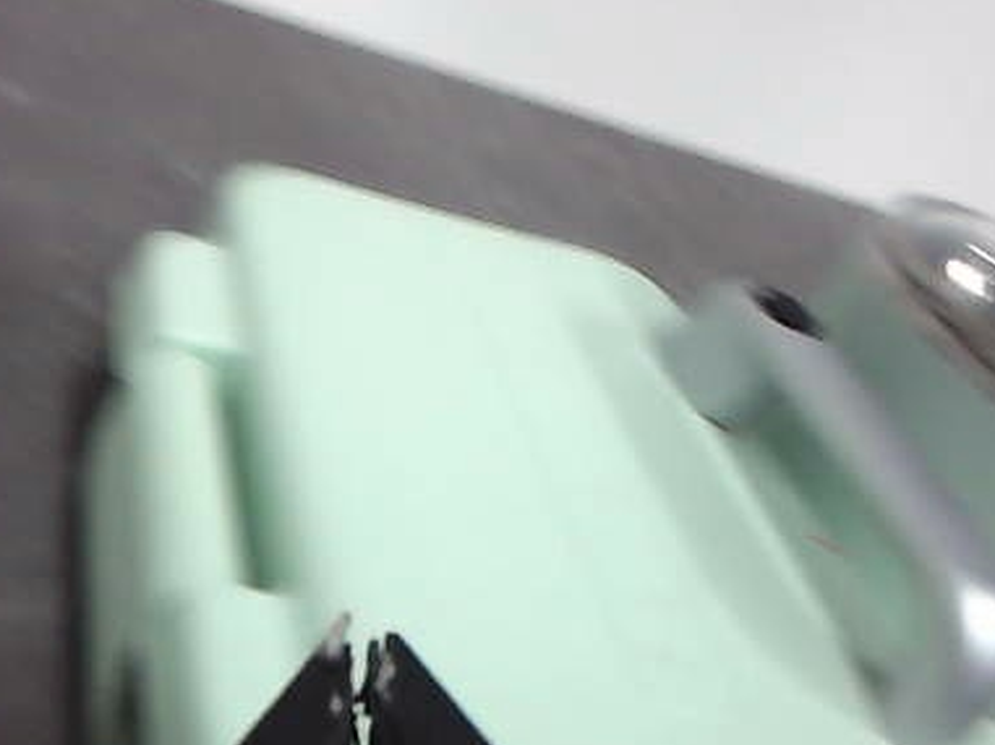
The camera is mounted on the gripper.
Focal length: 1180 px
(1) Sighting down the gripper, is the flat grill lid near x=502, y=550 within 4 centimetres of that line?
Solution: Nope.
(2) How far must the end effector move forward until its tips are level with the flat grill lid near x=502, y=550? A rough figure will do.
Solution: 0.13 metres.
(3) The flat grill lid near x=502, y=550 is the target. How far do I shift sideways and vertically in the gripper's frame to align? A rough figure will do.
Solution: 0.03 metres to the right, 0.05 metres down.
